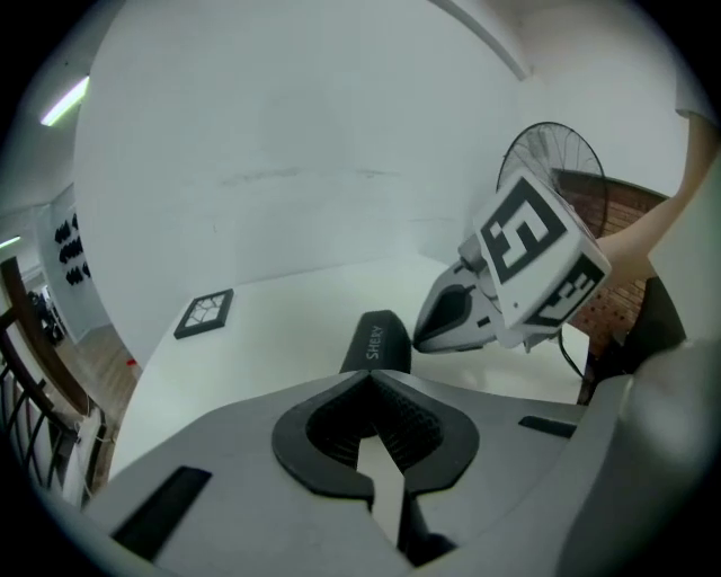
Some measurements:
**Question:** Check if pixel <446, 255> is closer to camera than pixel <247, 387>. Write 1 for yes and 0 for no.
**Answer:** 0

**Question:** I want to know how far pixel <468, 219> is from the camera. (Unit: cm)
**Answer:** Close to 72.2 cm.

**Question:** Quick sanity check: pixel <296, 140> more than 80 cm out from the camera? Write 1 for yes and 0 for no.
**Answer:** 0

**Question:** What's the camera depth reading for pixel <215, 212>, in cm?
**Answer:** About 32.5 cm from the camera.

